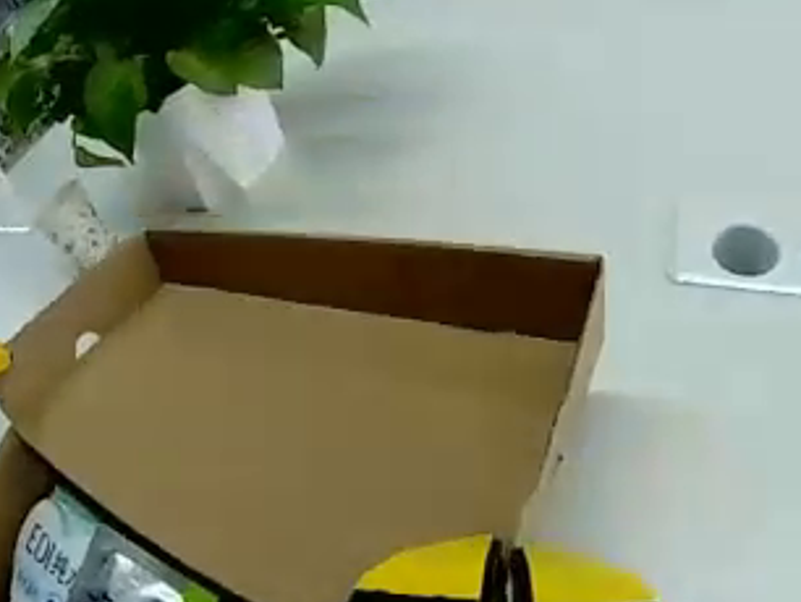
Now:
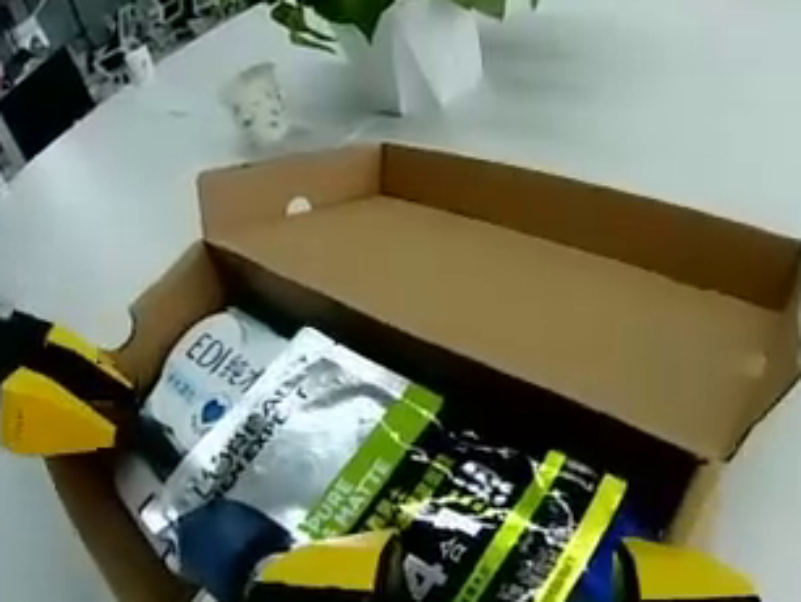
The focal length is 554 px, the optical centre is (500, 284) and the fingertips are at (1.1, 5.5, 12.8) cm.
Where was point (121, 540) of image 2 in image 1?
out of view
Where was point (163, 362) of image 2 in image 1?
[12, 558]
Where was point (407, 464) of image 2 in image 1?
out of view
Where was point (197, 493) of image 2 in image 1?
out of view
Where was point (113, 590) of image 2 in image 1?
out of view
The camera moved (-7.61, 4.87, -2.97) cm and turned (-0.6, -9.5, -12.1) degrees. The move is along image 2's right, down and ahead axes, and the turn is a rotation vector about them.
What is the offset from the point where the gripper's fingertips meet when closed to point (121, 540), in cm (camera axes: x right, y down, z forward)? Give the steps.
Same point in image 1: out of view, so can't triangulate
Depth by eye ≈ 19.5 cm
Right of the camera ≈ -17.9 cm
Down from the camera ≈ 12.0 cm
From the fingertips = (right, down, depth) - fingertips = (-17.9, 12.0, 19.5) - (1.1, 5.5, 12.8) = (-19.0, 6.5, 6.7) cm
Between the fingers? no
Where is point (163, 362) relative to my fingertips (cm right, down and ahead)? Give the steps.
Same point in image 1: (12, 558)
Lens distortion: too large to triangulate
Depth by eye ≈ 27.9 cm
Right of the camera ≈ -19.8 cm
Down from the camera ≈ 4.5 cm
From the fingertips = (right, down, depth) - fingertips = (-19.8, 4.5, 27.9) - (1.1, 5.5, 12.8) = (-20.9, -1.0, 15.1) cm
Between the fingers? no
